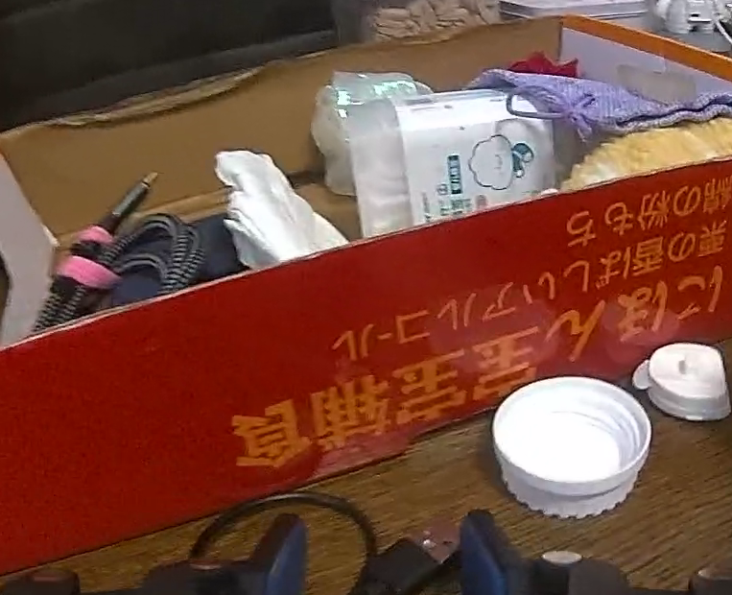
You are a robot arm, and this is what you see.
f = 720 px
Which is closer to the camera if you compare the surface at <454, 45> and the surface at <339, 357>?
surface at <339, 357>
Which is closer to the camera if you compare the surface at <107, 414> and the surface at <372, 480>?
surface at <107, 414>
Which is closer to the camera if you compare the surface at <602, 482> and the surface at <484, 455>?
surface at <602, 482>
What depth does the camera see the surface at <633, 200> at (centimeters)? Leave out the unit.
17.7
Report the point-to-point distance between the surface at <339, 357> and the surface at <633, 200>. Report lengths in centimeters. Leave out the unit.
8.6
